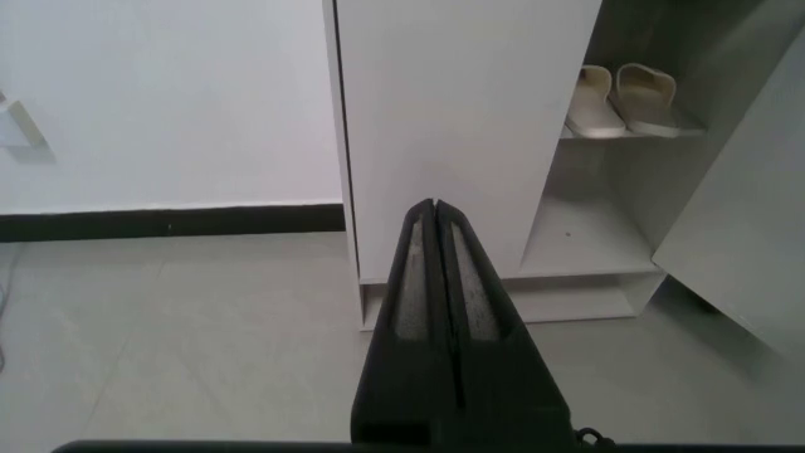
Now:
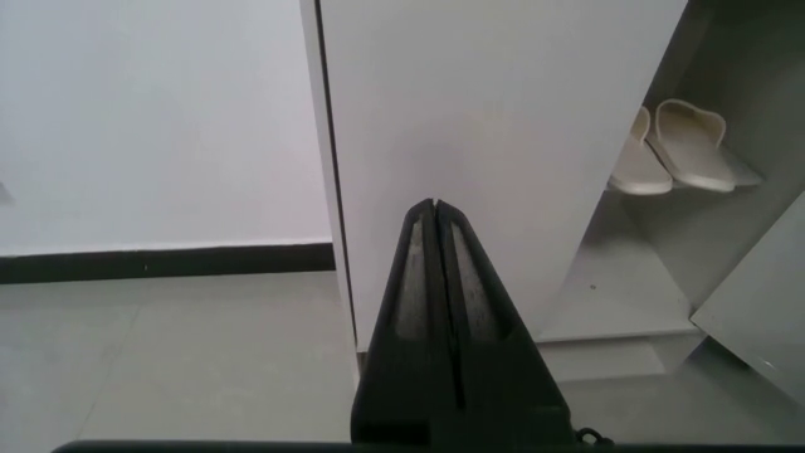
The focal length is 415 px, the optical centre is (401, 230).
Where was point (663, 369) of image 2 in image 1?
[631, 309]
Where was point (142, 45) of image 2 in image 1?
[177, 18]
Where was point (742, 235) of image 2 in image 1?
[690, 180]
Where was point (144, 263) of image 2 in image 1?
[167, 222]
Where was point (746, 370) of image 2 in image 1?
[705, 312]
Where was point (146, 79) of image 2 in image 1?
[179, 48]
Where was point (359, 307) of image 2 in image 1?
[363, 235]
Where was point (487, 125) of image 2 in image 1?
[466, 66]
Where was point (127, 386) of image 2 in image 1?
[157, 324]
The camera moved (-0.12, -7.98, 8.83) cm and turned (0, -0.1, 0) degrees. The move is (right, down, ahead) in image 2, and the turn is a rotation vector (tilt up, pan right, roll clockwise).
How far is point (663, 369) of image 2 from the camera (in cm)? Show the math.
In image 1: (631, 309)
Lens distortion: small
Without the rotation = (631, 309) rotated by (0, 0.1, 0) degrees = (632, 309)
Shift in y = 309 - 369 = -60 px
Pixels from centre = 309 - 230 = 79 px
Depth = (focal length * move down - pixels from centre * move ahead) / shift = (415 * (-7.98) - 79 * 8.83) / (-60) = (-3311.7 - 697.57) / (-60) = -4009.27 / (-60) = 66.8 cm
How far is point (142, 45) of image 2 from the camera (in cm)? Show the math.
In image 1: (177, 18)
Lens distortion: small
Without the rotation = (177, 18) rotated by (0, 0.1, 0) degrees = (178, 18)
Shift in x = 178 - 142 = 36 px
Pixels from centre = 178 - 401 = -223 px
Depth = (focal length * move right - pixels from centre * move ahead) / shift = (415 * (-0.12) - (-223) * 8.83) / 36 = (-49.8 - (-1969.09)) / 36 = 1919.29 / 36 = 53.3 cm
